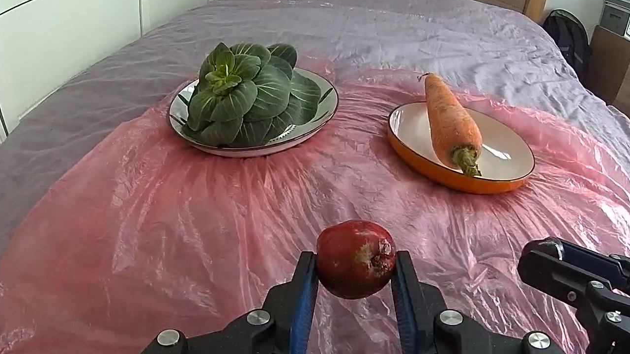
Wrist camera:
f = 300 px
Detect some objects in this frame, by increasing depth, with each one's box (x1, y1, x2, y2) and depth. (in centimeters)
green leafy vegetable: [182, 43, 326, 147]; 23.2 cm
orange carrot: [425, 73, 483, 176]; 26.2 cm
orange plate: [388, 102, 535, 194]; 30.2 cm
white plate: [169, 68, 339, 158]; 31.2 cm
black backpack: [543, 10, 590, 85]; 117.8 cm

